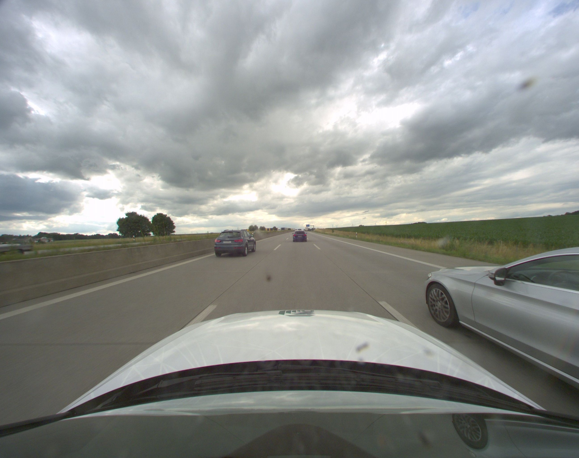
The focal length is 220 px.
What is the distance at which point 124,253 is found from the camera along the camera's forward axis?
7.88m

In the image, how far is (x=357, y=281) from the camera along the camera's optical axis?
628 centimetres

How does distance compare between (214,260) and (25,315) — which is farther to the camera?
(214,260)

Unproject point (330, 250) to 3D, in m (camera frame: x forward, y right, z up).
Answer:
(15.45, 2.62, -1.61)

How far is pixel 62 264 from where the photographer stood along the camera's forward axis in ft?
19.0

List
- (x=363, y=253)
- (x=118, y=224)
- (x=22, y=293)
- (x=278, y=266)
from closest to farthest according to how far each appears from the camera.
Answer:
(x=22, y=293) < (x=278, y=266) < (x=363, y=253) < (x=118, y=224)

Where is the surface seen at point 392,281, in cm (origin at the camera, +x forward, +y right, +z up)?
(622, 283, -151)

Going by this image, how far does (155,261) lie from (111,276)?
88.5 inches

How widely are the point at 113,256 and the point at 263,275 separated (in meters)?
5.16

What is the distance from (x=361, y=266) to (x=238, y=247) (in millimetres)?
6070

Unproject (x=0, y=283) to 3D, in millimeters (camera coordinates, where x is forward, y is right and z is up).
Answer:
(4544, -6144, -1146)

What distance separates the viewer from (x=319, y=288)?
5530 mm

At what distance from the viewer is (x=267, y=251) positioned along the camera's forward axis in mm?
15445

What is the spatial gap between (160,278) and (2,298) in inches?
120

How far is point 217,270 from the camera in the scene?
8309mm

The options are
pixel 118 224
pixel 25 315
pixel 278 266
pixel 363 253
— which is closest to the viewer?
pixel 25 315

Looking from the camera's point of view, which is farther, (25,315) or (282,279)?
(282,279)

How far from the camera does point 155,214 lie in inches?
2418

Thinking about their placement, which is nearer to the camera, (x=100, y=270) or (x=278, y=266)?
(x=100, y=270)

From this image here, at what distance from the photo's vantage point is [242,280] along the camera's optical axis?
6564mm

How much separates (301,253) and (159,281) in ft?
28.7

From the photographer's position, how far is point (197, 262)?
10.3 metres

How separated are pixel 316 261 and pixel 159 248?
7.27m
